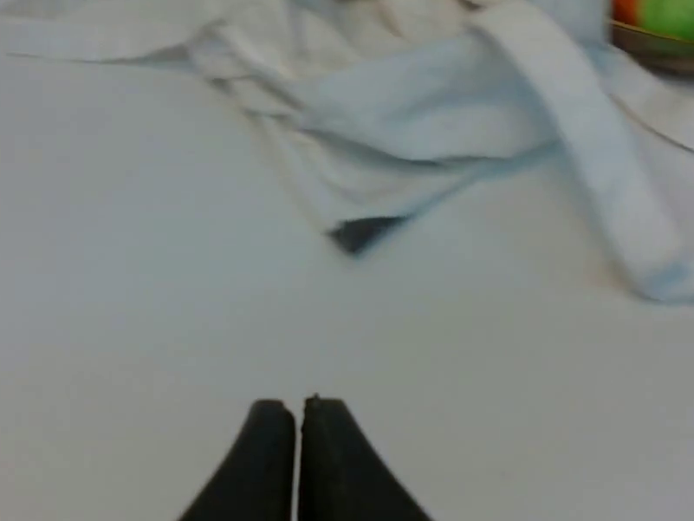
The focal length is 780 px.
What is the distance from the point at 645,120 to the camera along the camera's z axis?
438mm

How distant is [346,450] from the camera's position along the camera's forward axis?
0.318ft

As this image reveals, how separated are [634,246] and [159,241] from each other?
210mm

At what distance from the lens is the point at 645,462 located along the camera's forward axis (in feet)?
0.984

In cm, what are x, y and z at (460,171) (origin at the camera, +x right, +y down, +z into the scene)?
(5.6, -4.5, 39.7)

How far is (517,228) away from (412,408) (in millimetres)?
118

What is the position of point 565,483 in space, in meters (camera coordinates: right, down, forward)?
(0.079, 0.081, 0.292)

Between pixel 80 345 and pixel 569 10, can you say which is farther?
pixel 569 10

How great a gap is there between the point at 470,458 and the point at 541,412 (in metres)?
0.037

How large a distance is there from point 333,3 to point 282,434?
44.5cm

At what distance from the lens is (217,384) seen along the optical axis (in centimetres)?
31.3

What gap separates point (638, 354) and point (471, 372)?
7.0 centimetres

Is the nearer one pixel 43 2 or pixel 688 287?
pixel 688 287

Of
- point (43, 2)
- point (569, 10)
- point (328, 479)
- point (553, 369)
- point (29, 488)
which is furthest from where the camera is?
point (43, 2)

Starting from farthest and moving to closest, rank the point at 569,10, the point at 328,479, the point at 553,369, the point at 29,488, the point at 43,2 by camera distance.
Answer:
the point at 43,2 → the point at 569,10 → the point at 553,369 → the point at 29,488 → the point at 328,479

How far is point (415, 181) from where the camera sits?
0.390 m

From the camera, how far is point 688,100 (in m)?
0.427

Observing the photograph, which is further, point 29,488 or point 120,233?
point 120,233

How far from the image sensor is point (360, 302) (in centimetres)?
34.8

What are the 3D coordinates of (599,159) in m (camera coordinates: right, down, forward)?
(0.102, -0.041, 0.329)

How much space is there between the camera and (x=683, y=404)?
0.320 meters

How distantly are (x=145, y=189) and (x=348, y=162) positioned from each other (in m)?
0.105

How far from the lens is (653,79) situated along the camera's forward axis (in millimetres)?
440
